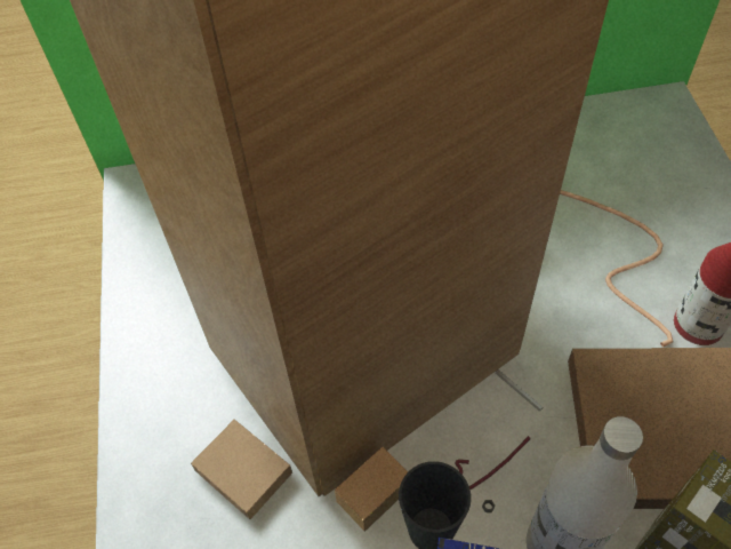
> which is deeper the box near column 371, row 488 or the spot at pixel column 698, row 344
The spot at pixel column 698, row 344.
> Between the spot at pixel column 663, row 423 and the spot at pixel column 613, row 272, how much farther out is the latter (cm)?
15.4 cm.
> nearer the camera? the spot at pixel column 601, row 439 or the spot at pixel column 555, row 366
The spot at pixel column 601, row 439.
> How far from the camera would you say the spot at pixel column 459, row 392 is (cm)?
97.3 cm.
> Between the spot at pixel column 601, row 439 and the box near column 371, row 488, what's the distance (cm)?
31.8 cm.
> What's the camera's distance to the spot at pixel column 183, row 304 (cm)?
107.7 cm.
